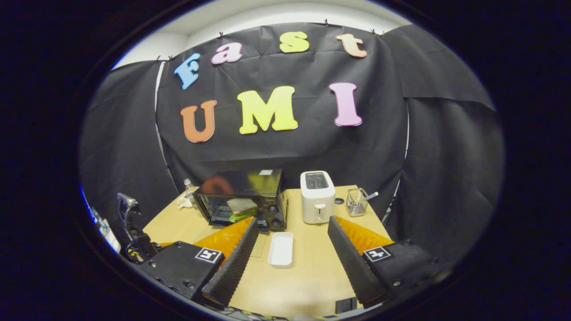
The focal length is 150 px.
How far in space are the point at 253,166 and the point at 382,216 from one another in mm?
1239

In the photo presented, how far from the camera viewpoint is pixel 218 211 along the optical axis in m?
0.552

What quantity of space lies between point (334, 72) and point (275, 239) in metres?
1.019

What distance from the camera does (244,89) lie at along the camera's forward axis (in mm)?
765

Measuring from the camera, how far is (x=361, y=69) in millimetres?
622

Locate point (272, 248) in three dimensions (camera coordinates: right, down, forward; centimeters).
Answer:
(-5.0, 31.6, 39.3)

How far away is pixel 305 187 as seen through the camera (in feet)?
1.708

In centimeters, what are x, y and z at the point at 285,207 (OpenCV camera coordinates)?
(-0.9, 19.1, 52.5)

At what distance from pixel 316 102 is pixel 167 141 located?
1229 mm

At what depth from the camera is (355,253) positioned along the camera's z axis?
0.068 meters

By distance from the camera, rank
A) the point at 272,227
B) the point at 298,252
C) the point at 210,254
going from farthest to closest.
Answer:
1. the point at 272,227
2. the point at 298,252
3. the point at 210,254

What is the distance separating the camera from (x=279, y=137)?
2.781ft

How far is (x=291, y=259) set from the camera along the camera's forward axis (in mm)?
336

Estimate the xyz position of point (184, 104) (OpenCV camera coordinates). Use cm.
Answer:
(-80.4, -51.9, 80.1)

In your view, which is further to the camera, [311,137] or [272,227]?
[311,137]

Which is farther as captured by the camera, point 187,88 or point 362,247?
point 187,88

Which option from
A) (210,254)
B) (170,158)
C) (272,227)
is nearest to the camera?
(210,254)

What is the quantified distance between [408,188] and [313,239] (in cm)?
82.1

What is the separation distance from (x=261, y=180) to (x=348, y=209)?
1.294 ft

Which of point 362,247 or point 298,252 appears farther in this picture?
point 298,252

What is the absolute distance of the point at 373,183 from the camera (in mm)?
886

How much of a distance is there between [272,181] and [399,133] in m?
0.901

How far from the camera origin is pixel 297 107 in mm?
780
